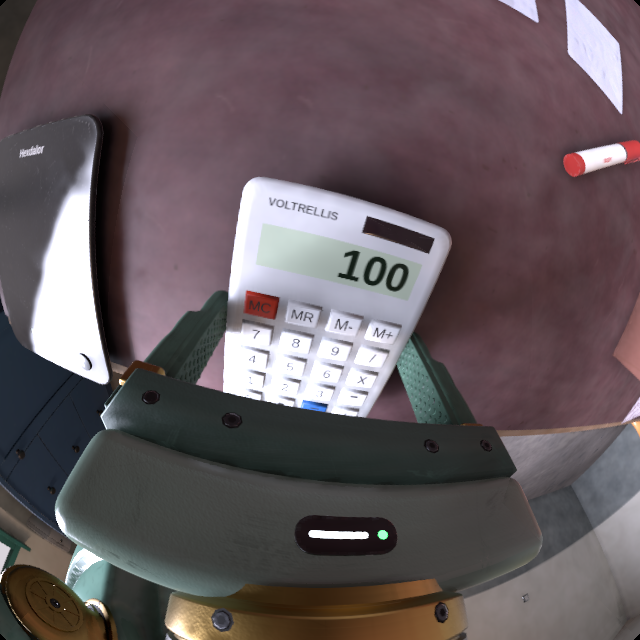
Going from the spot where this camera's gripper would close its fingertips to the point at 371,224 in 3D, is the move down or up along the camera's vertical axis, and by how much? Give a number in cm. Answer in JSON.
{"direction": "up", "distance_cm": 4.5}

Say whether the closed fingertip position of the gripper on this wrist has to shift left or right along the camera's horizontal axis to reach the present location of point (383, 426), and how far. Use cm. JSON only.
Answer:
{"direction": "right", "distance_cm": 1.7}

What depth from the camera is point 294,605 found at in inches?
0.88

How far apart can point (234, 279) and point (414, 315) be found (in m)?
0.093

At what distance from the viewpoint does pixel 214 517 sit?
0.035 meters

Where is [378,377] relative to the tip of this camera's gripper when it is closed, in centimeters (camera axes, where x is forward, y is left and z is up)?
(0.5, -3.6, -3.1)

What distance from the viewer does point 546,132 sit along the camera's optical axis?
0.354 ft

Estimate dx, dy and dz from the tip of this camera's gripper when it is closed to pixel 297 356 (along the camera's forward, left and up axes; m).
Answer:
(-0.004, 0.011, -0.016)

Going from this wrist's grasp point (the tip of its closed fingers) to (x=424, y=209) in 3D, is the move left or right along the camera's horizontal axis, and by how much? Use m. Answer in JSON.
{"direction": "right", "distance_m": 0.063}

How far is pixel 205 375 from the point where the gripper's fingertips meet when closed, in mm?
108

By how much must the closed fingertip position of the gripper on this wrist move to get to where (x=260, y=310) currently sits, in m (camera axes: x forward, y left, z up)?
(-0.022, 0.028, 0.009)

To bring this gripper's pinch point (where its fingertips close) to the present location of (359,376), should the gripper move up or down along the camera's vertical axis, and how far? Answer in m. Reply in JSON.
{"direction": "down", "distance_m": 0.029}

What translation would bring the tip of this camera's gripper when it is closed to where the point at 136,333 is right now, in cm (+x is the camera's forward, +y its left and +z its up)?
(2.7, 14.5, -0.7)

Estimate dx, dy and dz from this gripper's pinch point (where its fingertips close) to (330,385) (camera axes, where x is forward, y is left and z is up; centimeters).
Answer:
(0.8, -0.7, -3.6)

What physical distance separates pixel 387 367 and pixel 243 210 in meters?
0.114

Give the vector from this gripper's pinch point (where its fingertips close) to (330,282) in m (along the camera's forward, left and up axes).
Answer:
(-0.027, -0.006, 0.021)

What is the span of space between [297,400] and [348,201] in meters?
0.122

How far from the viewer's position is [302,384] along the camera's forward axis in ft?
0.526

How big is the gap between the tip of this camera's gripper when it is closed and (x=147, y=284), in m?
0.123

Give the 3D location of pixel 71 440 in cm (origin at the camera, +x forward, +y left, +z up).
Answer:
(71.5, 105.2, -51.0)
